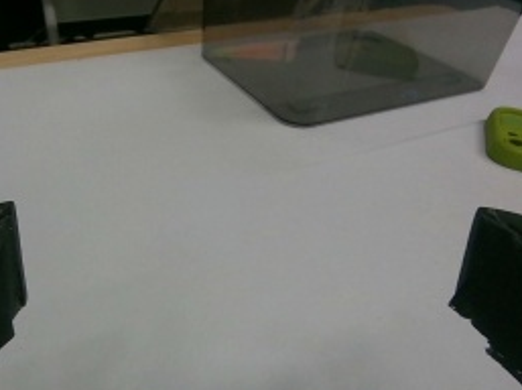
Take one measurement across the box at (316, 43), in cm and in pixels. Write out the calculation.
Real size ≈ 25.4 cm
Endpoints: (204, 43), (504, 43)
Apparent size = 504 - 204 = 300 px
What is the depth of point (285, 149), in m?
0.302
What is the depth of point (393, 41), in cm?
30.8
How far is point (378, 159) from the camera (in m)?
0.298
